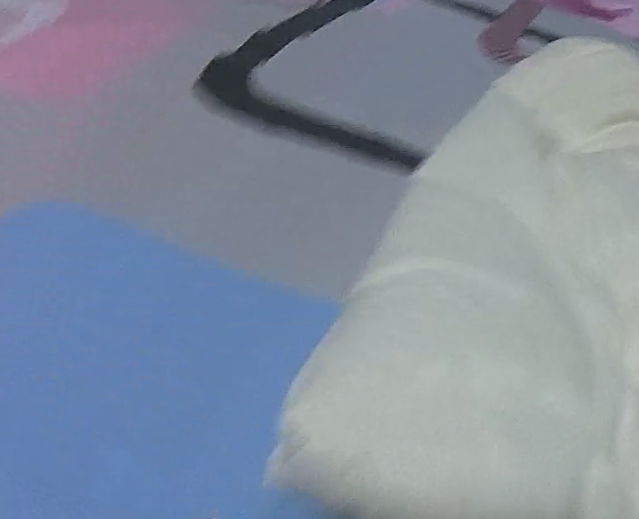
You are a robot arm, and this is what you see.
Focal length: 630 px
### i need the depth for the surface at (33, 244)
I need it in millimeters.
252

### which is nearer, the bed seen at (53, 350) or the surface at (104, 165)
bed seen at (53, 350)

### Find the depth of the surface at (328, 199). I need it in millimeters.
285

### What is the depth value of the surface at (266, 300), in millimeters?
239

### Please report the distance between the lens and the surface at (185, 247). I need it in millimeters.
257

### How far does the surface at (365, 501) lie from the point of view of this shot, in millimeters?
138

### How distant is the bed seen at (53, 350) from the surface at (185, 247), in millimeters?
70

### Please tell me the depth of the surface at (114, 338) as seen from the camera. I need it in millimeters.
221

